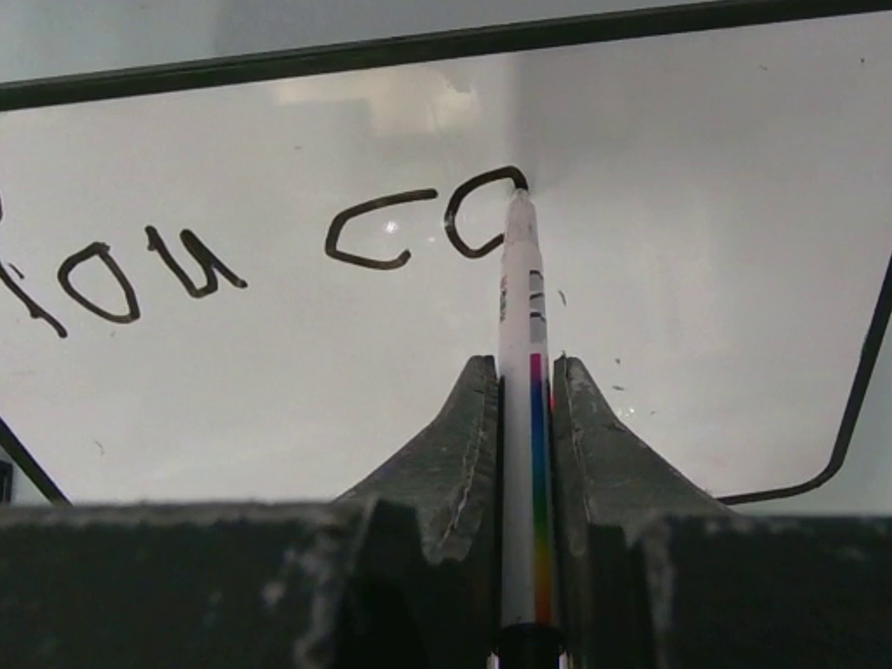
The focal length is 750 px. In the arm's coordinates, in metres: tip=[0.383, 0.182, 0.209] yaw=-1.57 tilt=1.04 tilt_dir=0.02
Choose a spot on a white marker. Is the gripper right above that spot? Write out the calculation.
White marker: pixel (521, 293)
Spot straight below the gripper: (548, 389)
Error right in the image ≈ -0.002 m
Error up in the image ≈ 0.017 m
Image right, in the arm's axes = (cos(yaw), sin(yaw)) = (cos(-1.57), sin(-1.57)) = (0.001, -1.000)
Image up, in the arm's axes = (-sin(yaw), cos(yaw)) = (1.000, 0.001)
Move = error right × image right + error up × image up = -0.002 × (0.001, -1.000) + 0.017 × (1.000, 0.001) = (0.017, 0.002) m
New position = tip + move = (0.383, 0.182) + (0.017, 0.002) = (0.400, 0.184) m
Length of the move = √(0.017² + 0.002²) = 0.017 m
Lined up (within 0.02 m)? 0.017 < 0.02, so yes
